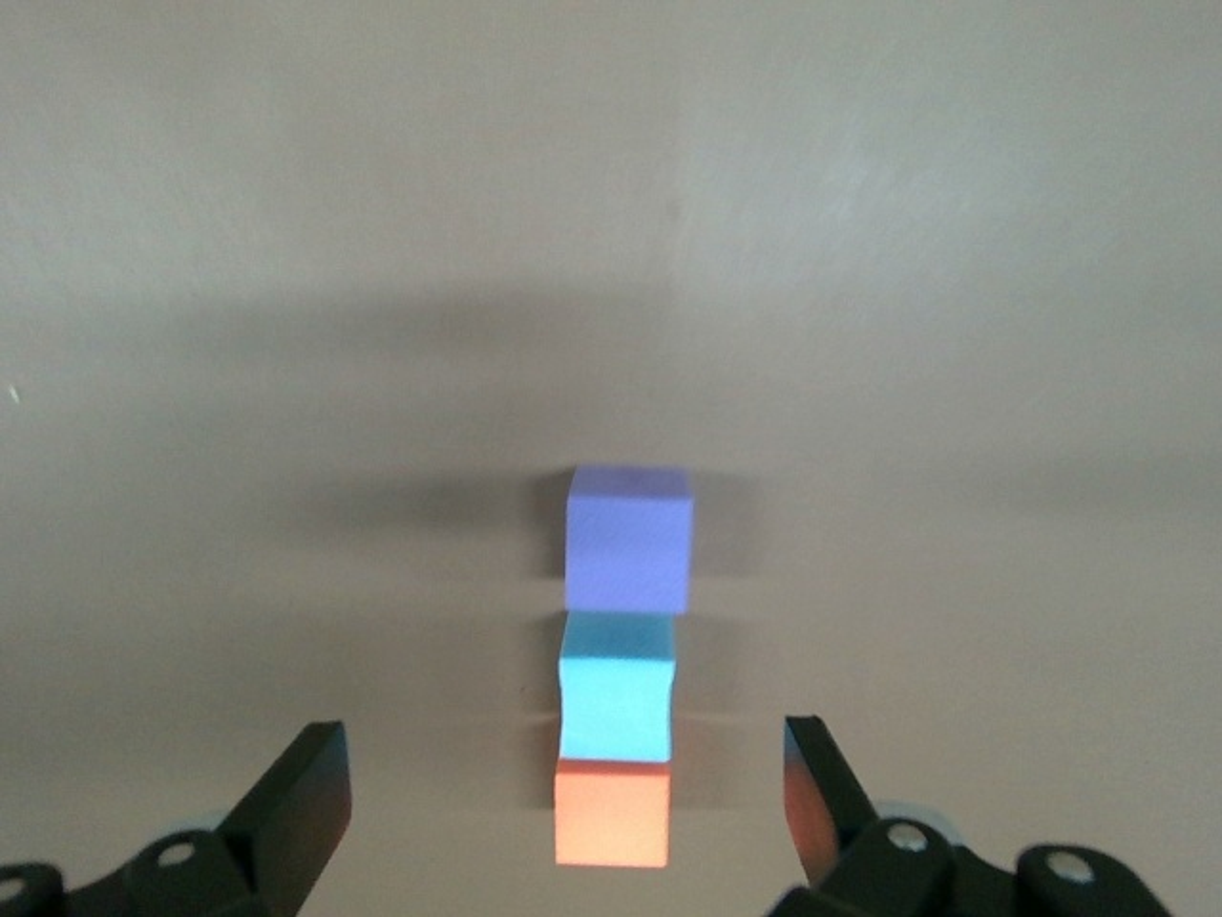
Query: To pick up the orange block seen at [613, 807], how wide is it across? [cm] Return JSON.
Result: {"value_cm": 6.2}
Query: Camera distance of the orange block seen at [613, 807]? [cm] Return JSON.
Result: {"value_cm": 40.8}
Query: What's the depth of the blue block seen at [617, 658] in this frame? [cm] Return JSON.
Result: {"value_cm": 39.0}
